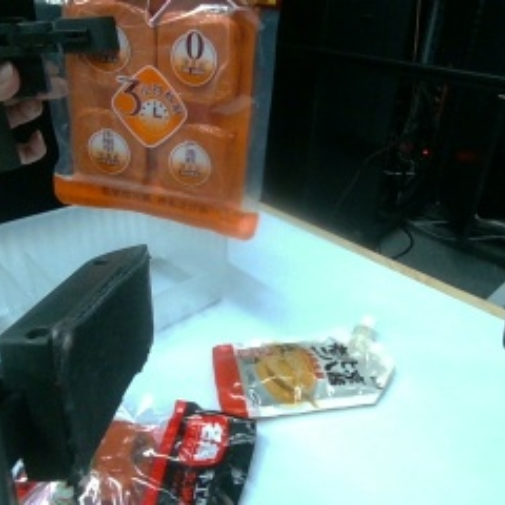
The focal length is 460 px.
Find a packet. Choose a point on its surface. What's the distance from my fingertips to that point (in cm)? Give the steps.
Where the fingertips would meet: at (319, 286), depth ≈ 11.2 cm
Packet: at (291, 377), depth ≈ 38.8 cm
Forward = object depth - fingertip depth = 38.8 - 11.2 = 27.6 cm
Right of the fingertips ≈ -0.1 cm
Down from the fingertips ≈ 9.8 cm
Straight-line distance = sqrt(forward^2 + right^2 + down^2) = sqrt(27.6^2 + (-0.1)^2 + 9.8^2) = 29.3 cm
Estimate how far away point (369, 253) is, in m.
0.645
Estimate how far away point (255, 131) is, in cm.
36.9
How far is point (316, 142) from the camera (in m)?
1.539
